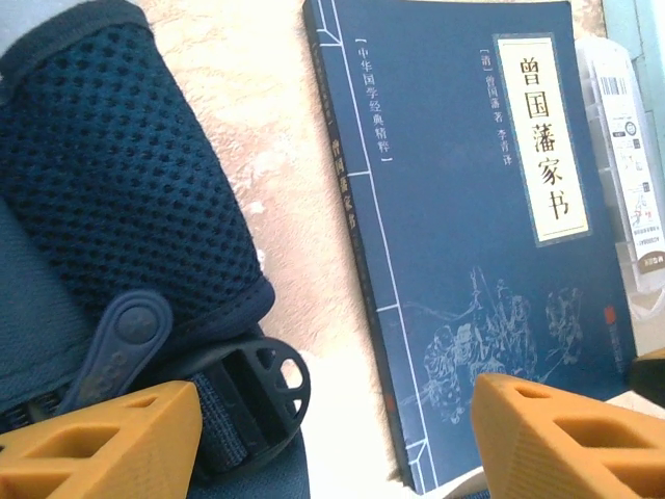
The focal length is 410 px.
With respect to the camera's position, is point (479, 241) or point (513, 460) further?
point (479, 241)

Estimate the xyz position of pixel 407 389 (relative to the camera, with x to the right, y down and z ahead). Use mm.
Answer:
(28, 51, 145)

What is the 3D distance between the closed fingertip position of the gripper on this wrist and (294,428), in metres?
0.02

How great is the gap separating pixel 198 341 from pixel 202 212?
0.099 feet

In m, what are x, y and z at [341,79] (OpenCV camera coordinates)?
(0.005, -0.062, 0.151)

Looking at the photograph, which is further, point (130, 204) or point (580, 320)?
point (580, 320)

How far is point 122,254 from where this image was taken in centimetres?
8.8

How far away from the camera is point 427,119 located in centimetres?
16.2

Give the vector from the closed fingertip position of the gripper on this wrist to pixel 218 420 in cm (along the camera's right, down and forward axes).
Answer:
(-2.7, 0.7, 0.1)

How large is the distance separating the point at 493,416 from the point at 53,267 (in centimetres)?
9.5

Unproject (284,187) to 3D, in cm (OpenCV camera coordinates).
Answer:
(-1.6, -2.1, 14.6)

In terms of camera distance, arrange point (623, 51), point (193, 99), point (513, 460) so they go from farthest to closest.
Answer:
point (623, 51)
point (193, 99)
point (513, 460)

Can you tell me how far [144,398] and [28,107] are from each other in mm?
62

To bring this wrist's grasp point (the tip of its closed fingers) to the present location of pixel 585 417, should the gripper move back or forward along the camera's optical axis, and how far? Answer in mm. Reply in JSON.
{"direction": "back", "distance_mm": 23}

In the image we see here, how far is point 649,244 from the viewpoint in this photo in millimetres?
197

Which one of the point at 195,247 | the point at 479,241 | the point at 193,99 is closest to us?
the point at 195,247

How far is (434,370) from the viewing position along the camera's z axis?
0.491 ft

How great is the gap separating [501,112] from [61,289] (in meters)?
0.17

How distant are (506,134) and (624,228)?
79mm

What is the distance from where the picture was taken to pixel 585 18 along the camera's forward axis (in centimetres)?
22.8

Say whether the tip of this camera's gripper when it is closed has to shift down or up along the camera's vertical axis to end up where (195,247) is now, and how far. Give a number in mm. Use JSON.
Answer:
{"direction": "up", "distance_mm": 34}

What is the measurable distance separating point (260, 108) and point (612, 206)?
173 millimetres

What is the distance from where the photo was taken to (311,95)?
0.15 meters

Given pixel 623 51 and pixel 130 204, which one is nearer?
pixel 130 204

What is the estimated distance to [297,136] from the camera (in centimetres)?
15.0

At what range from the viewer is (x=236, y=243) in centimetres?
9.9

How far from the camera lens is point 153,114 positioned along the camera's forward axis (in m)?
0.09
